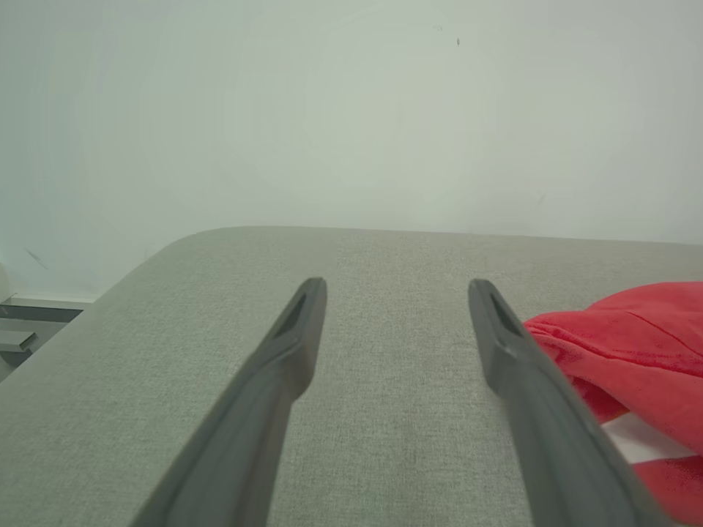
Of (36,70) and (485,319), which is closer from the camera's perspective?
(485,319)

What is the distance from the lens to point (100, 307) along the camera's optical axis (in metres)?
0.373

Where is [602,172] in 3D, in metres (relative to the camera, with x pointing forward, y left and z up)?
(0.598, -0.454, 0.167)

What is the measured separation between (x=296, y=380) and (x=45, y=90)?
845 mm

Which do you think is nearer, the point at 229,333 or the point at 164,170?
the point at 229,333

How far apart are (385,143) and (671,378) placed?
539 mm

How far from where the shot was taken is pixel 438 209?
2.184ft

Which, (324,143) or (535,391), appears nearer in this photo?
(535,391)

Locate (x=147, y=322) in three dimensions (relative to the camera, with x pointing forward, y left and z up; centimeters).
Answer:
(34.0, 18.8, -5.5)

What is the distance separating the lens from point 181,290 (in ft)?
1.263

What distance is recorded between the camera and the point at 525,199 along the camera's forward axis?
63.7 cm

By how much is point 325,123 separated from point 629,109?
0.516 meters

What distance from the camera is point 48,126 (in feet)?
2.240

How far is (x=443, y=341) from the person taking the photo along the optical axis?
282 millimetres

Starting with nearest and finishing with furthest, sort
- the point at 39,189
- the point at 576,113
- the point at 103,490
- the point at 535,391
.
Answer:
the point at 535,391
the point at 103,490
the point at 576,113
the point at 39,189

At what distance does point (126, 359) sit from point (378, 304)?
0.707 ft

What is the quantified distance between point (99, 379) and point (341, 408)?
0.632ft

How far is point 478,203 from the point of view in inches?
25.59

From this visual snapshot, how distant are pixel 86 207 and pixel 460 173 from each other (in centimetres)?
74.3

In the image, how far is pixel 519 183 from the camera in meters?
0.626

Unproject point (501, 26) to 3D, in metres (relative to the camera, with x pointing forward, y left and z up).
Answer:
(0.528, -0.232, 0.367)

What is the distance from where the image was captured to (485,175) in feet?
2.059

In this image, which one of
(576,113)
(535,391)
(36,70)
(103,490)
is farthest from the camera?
(36,70)
